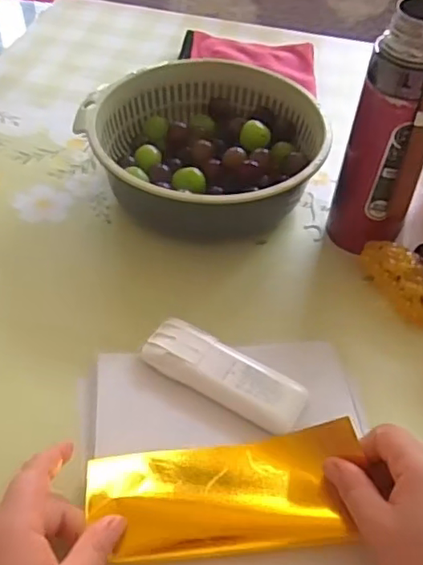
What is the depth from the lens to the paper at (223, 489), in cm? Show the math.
Edge pixels: (85, 510), (361, 463)
Actual span parallel to the image plane: about 17.9 cm
Apparent span = sqrt((361 - 85)^2 + (510 - 463)^2) = 280 px
Focal length: about 600 px
Depth = focal length * actual span / apparent span = 600 * 17.9 / 280 = 38.4 cm
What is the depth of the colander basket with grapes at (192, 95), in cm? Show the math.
Edge pixels: (73, 133), (332, 134)
Actual span parallel to the image plane: about 26.2 cm
Apparent span = sqrt((332 - 73)^2 + (134 - 133)^2) = 259 px
Depth = focal length * actual span / apparent span = 600 * 26.2 / 259 = 60.7 cm
